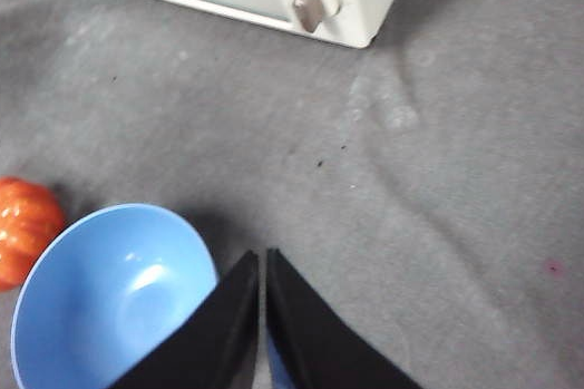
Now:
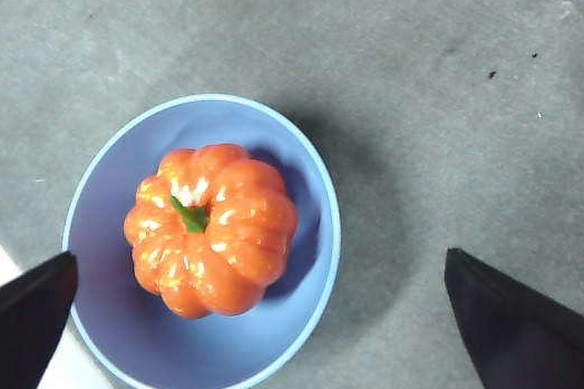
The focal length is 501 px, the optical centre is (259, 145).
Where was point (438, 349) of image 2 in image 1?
hidden
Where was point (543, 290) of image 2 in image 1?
[374, 308]
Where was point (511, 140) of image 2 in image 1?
[338, 207]
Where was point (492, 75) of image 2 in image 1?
[320, 164]
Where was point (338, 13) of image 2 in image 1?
[213, 137]
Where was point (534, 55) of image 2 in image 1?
[343, 147]
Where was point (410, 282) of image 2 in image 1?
hidden
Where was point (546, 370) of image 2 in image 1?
on the gripper
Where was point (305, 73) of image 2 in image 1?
[195, 182]
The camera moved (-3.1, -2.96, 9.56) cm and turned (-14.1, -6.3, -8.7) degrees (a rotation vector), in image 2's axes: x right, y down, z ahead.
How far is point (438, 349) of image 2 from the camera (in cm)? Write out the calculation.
Same point in image 1: hidden, so can't triangulate
Depth by eye ≈ 23.3 cm
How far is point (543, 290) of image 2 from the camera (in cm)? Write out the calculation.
Same point in image 1: (374, 308)
Lens distortion: small
With the camera's turn undone = (374, 308) rotated by (14.1, 6.3, 8.7) degrees = (410, 201)
Shift in x = 410 - 543 = -133 px
Pixels from centre = 410 - 259 = 151 px
Depth = (focal length · move right - pixels from centre · move ahead) / shift = (501 · (-3.1) - 151 · 9.56) / (-133) = (-1553.1 - 1443.56) / (-133) = -2996.66 / (-133) = 22.5 cm
